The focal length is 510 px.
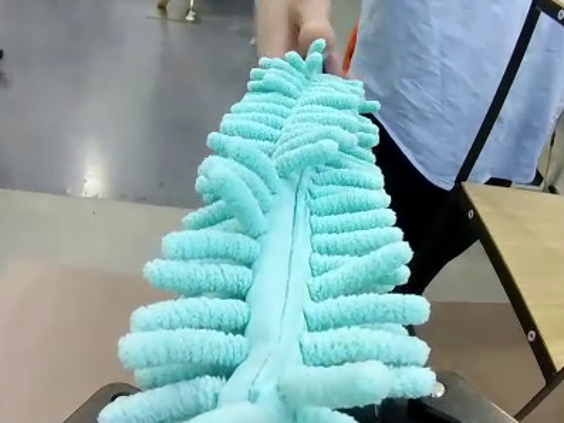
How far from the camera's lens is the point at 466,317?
1.767 ft

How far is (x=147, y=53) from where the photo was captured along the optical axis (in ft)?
9.244

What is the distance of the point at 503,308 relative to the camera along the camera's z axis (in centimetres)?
56.0

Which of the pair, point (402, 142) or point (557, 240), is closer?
point (557, 240)

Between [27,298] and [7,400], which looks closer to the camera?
[7,400]

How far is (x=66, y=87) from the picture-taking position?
7.748 ft

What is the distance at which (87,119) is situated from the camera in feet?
7.139

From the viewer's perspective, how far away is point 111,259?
1589 mm

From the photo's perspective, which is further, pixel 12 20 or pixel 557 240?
pixel 12 20

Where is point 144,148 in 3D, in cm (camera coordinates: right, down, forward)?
(-58.2, -26.6, 210.1)

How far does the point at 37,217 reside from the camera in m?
1.643

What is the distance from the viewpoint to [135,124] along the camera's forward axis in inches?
87.98

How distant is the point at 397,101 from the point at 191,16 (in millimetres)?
3062

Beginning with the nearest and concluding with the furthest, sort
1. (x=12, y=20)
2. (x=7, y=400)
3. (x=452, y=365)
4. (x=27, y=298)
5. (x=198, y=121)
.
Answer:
(x=7, y=400) < (x=27, y=298) < (x=452, y=365) < (x=198, y=121) < (x=12, y=20)

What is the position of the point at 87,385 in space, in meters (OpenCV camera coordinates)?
(-0.157, 0.144, 0.382)

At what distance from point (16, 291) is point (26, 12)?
3.300 metres

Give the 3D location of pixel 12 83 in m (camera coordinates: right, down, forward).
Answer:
(-1.368, -0.648, 2.300)

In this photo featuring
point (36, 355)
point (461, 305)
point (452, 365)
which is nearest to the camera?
point (36, 355)

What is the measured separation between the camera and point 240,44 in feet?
10.331

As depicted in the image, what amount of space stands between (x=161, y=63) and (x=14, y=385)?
262.5 centimetres

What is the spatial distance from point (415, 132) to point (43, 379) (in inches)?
21.54

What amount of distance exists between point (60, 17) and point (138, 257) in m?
2.241

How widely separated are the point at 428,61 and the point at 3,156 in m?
1.802
